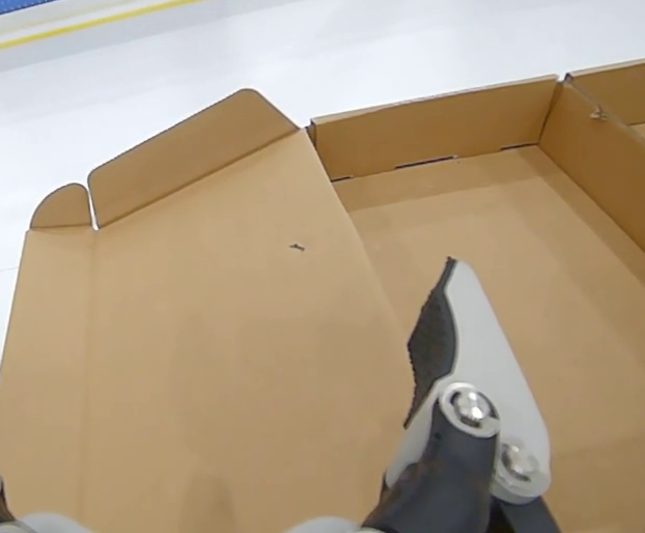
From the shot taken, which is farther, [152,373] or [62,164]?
[62,164]

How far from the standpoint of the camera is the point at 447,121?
45.2 centimetres

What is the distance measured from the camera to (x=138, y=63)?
2040 mm

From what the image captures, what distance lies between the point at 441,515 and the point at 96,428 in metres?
0.263

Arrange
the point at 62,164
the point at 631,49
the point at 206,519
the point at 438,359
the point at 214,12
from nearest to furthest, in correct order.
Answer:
the point at 438,359, the point at 206,519, the point at 62,164, the point at 631,49, the point at 214,12

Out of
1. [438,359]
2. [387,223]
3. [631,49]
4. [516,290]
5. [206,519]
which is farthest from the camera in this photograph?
[631,49]

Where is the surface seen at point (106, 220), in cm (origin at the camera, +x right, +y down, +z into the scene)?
(-18.5, -4.0, 40.7)

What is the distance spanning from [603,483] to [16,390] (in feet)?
1.138

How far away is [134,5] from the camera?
96.81 inches

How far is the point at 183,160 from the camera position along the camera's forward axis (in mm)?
397

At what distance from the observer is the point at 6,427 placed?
0.925 feet

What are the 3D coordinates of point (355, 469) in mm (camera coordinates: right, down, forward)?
(14, 94, 248)

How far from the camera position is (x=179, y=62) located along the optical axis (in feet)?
6.625

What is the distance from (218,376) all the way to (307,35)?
2.111 meters

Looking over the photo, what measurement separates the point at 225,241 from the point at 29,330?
6.36 inches

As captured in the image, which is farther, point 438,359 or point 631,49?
point 631,49

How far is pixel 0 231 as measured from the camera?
4.477 feet

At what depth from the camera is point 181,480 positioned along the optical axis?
10.30 inches

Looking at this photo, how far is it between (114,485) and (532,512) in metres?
0.240

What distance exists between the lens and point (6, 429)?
28.1 centimetres

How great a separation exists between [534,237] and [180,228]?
26.6cm

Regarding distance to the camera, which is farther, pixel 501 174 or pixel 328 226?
pixel 501 174

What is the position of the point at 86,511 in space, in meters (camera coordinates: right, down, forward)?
(-0.125, 0.136, 0.253)
